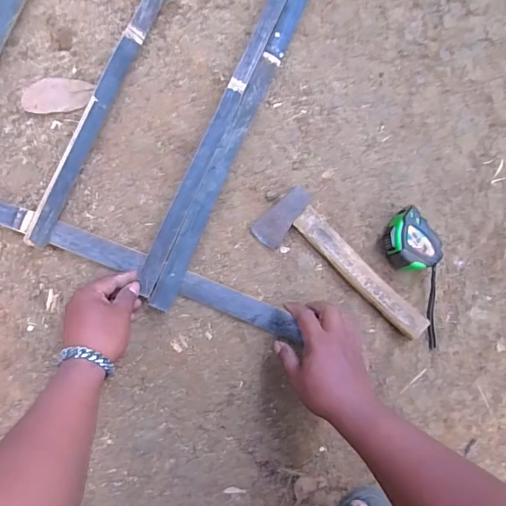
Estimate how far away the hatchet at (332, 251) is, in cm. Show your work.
Endpoints: (279, 199), (413, 340)
Real size ≈ 27.2 cm
Size in the image = sqrt((413 - 279)^2 + (340 - 199)^2) = 195 px
Focal length ≈ 410 px
Depth = focal length * real size / size in the image = 410 * 27.2 / 195 = 57.2 cm
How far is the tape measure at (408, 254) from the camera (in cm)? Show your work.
Endpoints: (383, 234), (436, 347)
Real size ≈ 17.6 cm
Size in the image = sqrt((436 - 383)^2 + (347 - 234)^2) = 125 px
Depth = focal length * real size / size in the image = 410 * 17.6 / 125 = 57.7 cm
